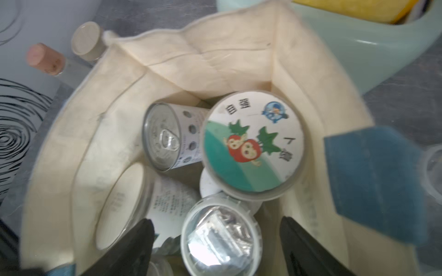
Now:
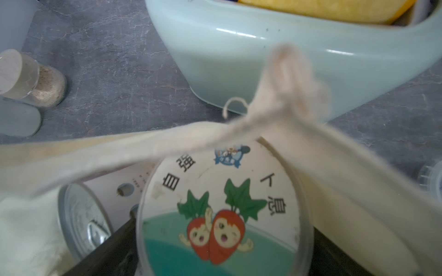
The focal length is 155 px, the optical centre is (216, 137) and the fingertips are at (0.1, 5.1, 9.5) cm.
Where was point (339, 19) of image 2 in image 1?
[356, 17]
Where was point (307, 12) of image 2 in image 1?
[334, 11]
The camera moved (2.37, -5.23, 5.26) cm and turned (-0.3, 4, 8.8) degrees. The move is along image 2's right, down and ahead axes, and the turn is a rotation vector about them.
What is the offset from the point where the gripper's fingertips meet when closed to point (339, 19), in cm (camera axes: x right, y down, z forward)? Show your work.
Match in image 1: (356, 17)
Lens distortion: small
Corrected for the turn = (356, 17) rotated by (0.3, -4, -8.8) degrees = (320, 4)
Parallax in x = 320 − 339 = -19 px
Pixels from centre = 320 − 216 = 104 px
Depth = (focal length × move right − pixels from centre × move ahead) ÷ parallax = (155 × 2.37 − 104 × 5.26) ÷ (-19) = (367.35 − 547.04) ÷ (-19) = -179.69 ÷ (-19) = 9.5 cm
Right of the camera ≈ 7.5 cm
Down from the camera ≈ -6.8 cm
Offset = (right, down, depth) − fingertips = (7.5, -6.8, 9.5) − (0.1, 5.1, 9.5) = (7.4, -11.9, 0.0) cm
Is that point where the fingertips would close? no
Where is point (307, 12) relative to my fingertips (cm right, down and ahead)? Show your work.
Match in image 1: (334, 11)
Lens distortion: small, but non-square pixels can throw off triangulation
Estimated depth ≈ 10.3 cm
Right of the camera ≈ 6.0 cm
Down from the camera ≈ -7.8 cm
Offset = (right, down, depth) − fingertips = (6.0, -7.8, 10.3) − (0.1, 5.1, 9.5) = (5.9, -12.9, 0.8) cm
Is that point where the fingertips would close? no
